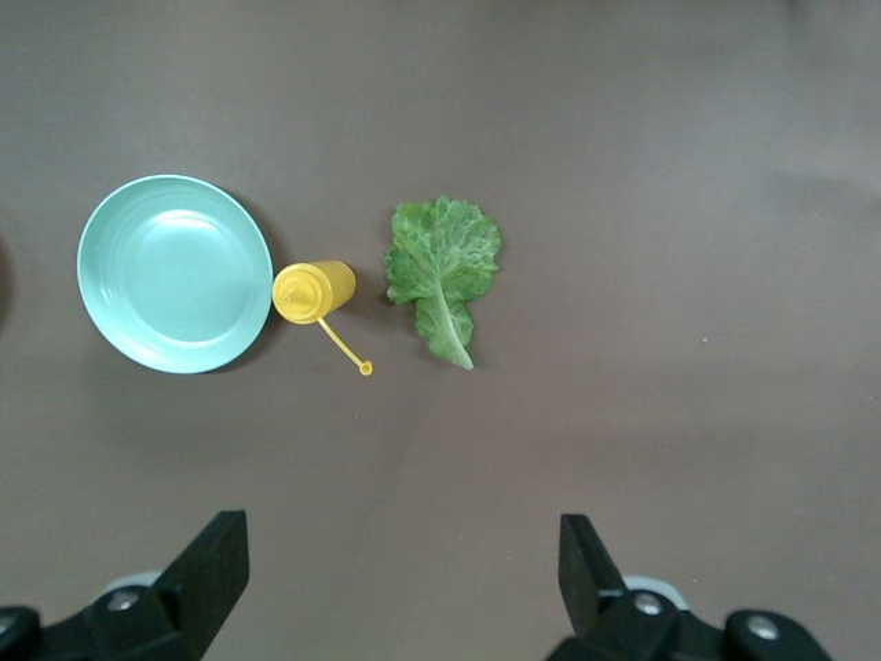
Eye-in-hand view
**Question:** In tool terms, how much left/right and up/down until the tool tip points at the green lettuce leaf at pixel (x=443, y=267) (metres)?
**Answer:** right by 0.014, up by 0.081

**Question:** In tool terms, how much left/right and up/down until the tool tip points at the yellow squeeze bottle at pixel (x=315, y=292) (metres)?
**Answer:** left by 0.084, up by 0.062

**Question:** How far forward must the end effector still travel before its fingertips draw even with the yellow squeeze bottle at pixel (x=315, y=292) (metres)? Just the number.
**Answer:** 0.249

**Question:** From the camera, how far is the green lettuce leaf at pixel (x=443, y=267) (metres)? Just the number.
**Answer:** 0.527

